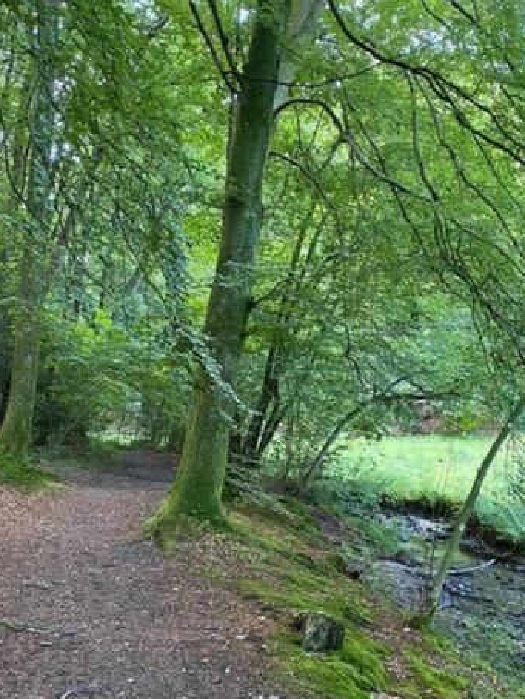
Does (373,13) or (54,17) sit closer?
(54,17)

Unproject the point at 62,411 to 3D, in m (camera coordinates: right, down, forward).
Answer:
(-4.14, 1.30, 12.77)

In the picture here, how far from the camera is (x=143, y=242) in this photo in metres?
3.30

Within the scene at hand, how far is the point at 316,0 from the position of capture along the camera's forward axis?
732 centimetres

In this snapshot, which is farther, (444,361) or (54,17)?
(444,361)

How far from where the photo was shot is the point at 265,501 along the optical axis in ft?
25.4

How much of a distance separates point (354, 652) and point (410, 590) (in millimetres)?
4382

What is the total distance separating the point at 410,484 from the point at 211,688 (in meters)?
11.1

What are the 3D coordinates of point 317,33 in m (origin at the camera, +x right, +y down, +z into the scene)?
(0.62, -3.59, 7.54)

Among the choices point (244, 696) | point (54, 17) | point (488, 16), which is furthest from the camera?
point (488, 16)

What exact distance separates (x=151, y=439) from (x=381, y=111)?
957 cm

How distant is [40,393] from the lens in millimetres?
12437

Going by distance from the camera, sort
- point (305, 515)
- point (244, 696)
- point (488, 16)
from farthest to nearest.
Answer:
point (305, 515)
point (488, 16)
point (244, 696)

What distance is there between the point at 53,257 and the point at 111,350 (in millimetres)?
7827

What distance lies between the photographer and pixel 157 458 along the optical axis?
13.8 meters

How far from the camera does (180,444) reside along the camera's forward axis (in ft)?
47.6

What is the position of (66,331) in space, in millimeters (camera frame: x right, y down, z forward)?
(-3321, -288, 10590)

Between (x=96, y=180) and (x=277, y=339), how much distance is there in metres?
4.74

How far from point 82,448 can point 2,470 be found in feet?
14.2

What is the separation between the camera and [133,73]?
3240 mm

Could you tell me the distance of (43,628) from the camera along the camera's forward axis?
166 inches

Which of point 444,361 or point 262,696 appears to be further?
point 444,361

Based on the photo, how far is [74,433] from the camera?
13.5 meters
